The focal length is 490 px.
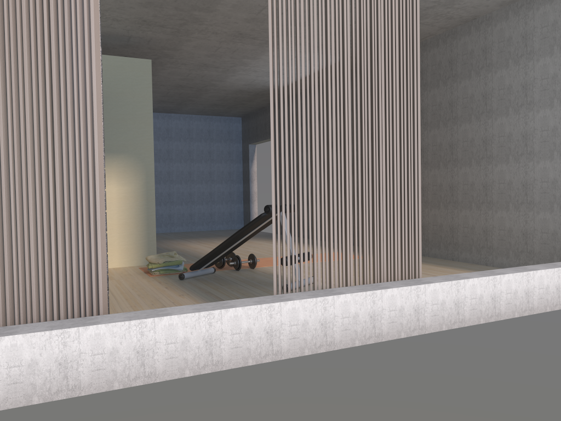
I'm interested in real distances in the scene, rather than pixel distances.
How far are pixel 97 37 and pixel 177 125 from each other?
9.17 metres

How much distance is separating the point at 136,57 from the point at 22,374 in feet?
18.0

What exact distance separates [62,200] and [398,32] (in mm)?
2277

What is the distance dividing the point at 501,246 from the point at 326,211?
10.3 feet

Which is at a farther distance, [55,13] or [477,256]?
[477,256]

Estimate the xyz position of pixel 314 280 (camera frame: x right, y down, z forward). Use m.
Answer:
(0.21, 0.42, 2.93)

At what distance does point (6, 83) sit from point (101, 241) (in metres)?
0.84

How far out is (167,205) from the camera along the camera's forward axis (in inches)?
446

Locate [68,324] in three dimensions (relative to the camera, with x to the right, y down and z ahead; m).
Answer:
(-0.97, 0.52, 2.21)

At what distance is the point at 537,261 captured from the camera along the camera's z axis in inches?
191

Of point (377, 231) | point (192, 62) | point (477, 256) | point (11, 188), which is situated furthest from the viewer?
point (192, 62)

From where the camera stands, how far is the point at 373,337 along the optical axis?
9.41 feet

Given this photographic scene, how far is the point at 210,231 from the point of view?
11411 millimetres

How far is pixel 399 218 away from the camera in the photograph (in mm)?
3191

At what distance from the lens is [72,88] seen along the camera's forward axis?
2.35 metres

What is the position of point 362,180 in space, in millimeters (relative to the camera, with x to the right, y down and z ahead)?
(521, -190, 3090)

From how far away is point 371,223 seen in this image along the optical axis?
3095mm

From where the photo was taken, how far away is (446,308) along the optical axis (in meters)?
3.11

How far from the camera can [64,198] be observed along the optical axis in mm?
2325

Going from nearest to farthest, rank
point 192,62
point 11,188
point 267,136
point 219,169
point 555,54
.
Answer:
point 11,188
point 555,54
point 192,62
point 267,136
point 219,169

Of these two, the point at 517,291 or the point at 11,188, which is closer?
the point at 11,188

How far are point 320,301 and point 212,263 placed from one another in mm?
2530

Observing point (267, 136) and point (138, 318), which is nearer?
point (138, 318)
